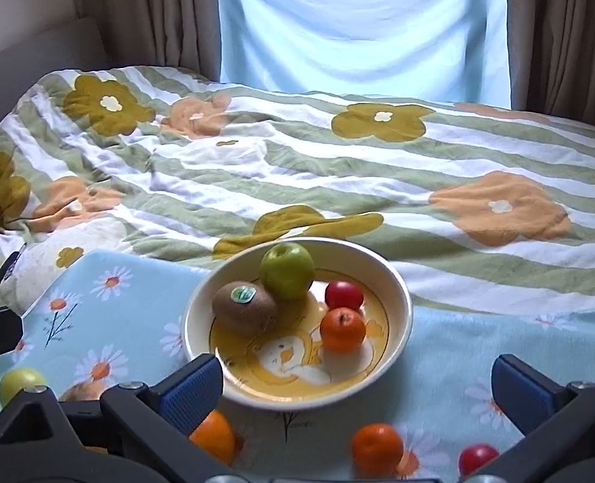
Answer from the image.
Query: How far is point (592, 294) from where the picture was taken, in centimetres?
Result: It's 58.9 centimetres away.
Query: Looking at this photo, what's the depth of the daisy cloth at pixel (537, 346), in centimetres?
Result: The depth is 34.4 centimetres.
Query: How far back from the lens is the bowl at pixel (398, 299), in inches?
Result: Around 14.9 inches.
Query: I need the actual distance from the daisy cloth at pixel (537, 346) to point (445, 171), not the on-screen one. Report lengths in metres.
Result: Just about 0.667 metres.
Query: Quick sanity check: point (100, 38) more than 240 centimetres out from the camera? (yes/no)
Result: No.
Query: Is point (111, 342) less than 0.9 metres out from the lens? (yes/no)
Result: Yes.
